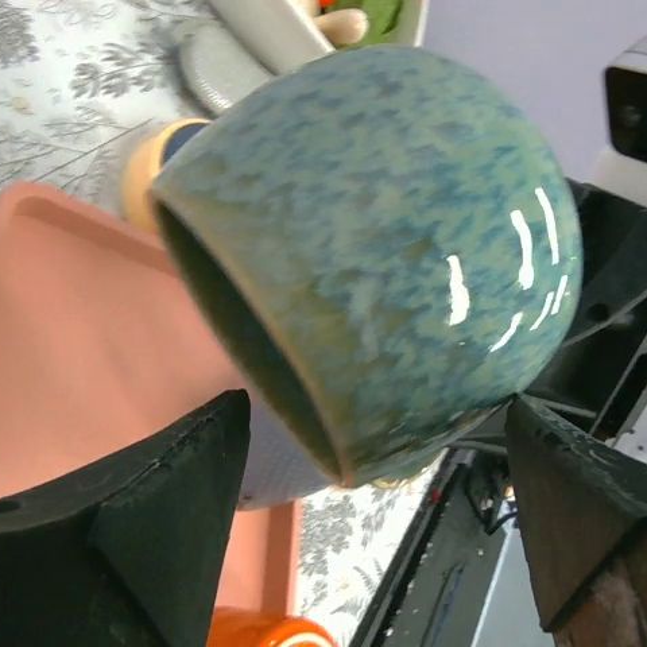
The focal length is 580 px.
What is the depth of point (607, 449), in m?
0.102
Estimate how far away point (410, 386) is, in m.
0.112
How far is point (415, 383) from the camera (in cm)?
11.2
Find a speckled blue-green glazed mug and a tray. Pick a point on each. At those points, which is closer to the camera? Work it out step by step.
Speckled blue-green glazed mug: pixel (368, 214), depth ≈ 10.5 cm
Tray: pixel (62, 356), depth ≈ 30.7 cm
Depths: 10.5 < 30.7
Closer: speckled blue-green glazed mug
